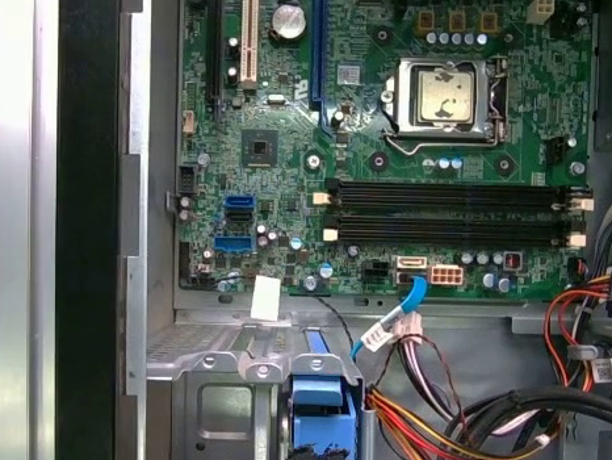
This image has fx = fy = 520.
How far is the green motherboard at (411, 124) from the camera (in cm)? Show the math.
Actual span ≈ 24.5 cm
Opposite edges: (183, 121), (587, 128)
Span in pixels = √((587 − 183)² + (128 − 121)²) = 404 px
Distance from the camera = focal length × actual span ÷ span in pixels = 520 × 24.5 ÷ 404 = 31.5 cm
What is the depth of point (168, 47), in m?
0.300
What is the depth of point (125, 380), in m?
0.167
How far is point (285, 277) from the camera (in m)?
0.317
